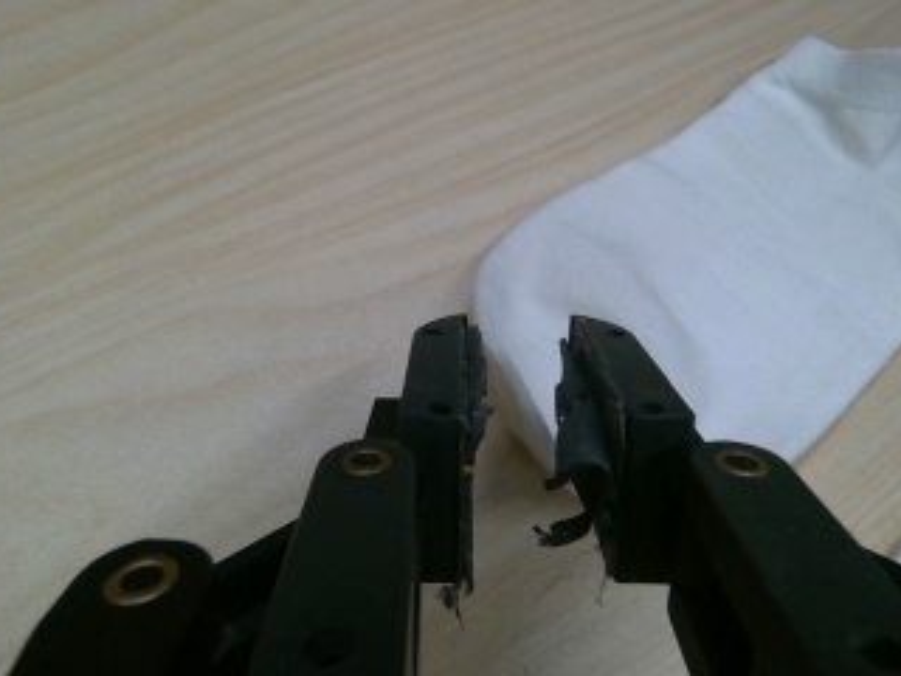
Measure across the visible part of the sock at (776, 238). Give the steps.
Actual size ~ 8.5 cm
Edge pixels: (700, 119), (866, 380)
Size in the image = sqrt((866 - 700)**2 + (380 - 119)**2) = 309 px
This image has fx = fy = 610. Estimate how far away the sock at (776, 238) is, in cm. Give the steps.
Depth = focal length * actual size / size in the image = 610 * 8.5 / 309 = 16.8 cm
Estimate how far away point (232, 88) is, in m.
0.164
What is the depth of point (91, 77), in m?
0.160
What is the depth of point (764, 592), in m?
0.053
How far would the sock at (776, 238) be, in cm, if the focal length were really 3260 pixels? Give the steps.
Depth = focal length * actual size / size in the image = 3260 * 8.5 / 309 = 89.7 cm
